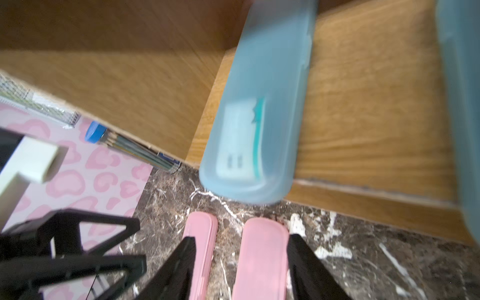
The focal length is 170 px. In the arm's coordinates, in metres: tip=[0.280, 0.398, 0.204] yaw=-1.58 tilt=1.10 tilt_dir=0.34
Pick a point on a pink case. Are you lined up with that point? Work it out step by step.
Pink case: at (260, 281)
Spot straight below the gripper: (314, 254)
Error right in the image: about -0.077 m
Error up in the image: about -0.033 m
Image right, in the arm's axes = (cos(yaw), sin(yaw)) = (cos(-1.58), sin(-1.58)) = (-0.009, -1.000)
Image up, in the arm's axes = (-sin(yaw), cos(yaw)) = (1.000, -0.009)
Move = error right * image right + error up * image up = -0.077 * (-0.009, -1.000) + (-0.033) * (1.000, -0.009) = (-0.032, 0.077) m
New position = tip + move = (0.280, 0.398) + (-0.032, 0.077) = (0.248, 0.475) m
Length of the move = sqrt((-0.032)^2 + 0.077^2) = 0.083 m
Lined up (within 0.02 m)? 0.083 >= 0.02, so no
